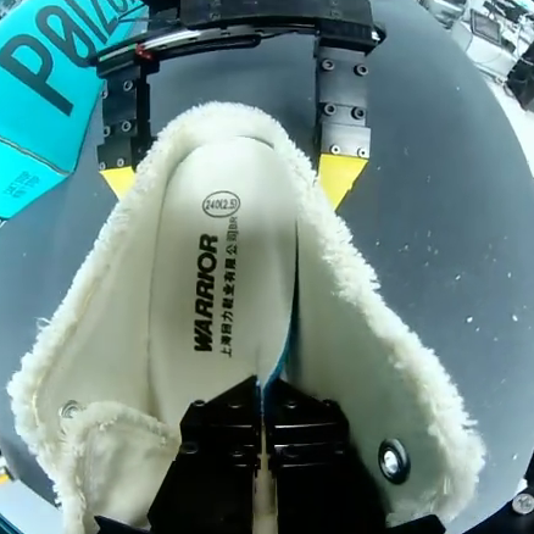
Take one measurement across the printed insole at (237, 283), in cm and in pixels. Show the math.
Real size: about 5.5 cm
Edge pixels: (153, 276), (293, 289)
Apparent size = sqrt((293 - 153)^2 + (289 - 276)^2) = 141 px
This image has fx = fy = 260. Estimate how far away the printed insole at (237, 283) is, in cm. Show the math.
Distance from the camera = focal length * real size / apparent size = 260 * 5.5 / 141 = 10.1 cm
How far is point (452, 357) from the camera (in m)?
0.110
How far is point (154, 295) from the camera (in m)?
0.097
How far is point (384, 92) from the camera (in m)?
0.122
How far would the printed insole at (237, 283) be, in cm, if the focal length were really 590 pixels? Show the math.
Distance from the camera = focal length * real size / apparent size = 590 * 5.5 / 141 = 23.0 cm
